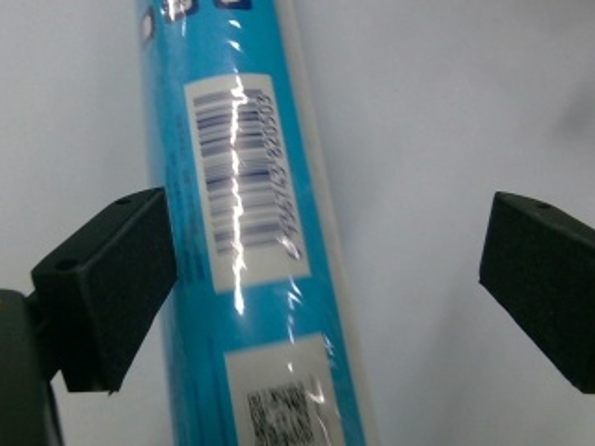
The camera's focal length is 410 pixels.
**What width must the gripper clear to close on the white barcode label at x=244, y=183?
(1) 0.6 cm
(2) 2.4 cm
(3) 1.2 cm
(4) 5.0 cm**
(2)

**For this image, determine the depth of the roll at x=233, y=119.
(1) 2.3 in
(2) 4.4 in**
(2)

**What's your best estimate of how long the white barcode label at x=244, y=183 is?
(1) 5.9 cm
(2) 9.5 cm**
(1)

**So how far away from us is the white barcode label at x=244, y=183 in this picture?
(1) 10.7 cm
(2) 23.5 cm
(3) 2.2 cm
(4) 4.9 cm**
(1)

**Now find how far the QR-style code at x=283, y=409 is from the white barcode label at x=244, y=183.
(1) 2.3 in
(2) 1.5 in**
(1)

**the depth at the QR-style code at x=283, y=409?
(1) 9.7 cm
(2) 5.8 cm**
(1)

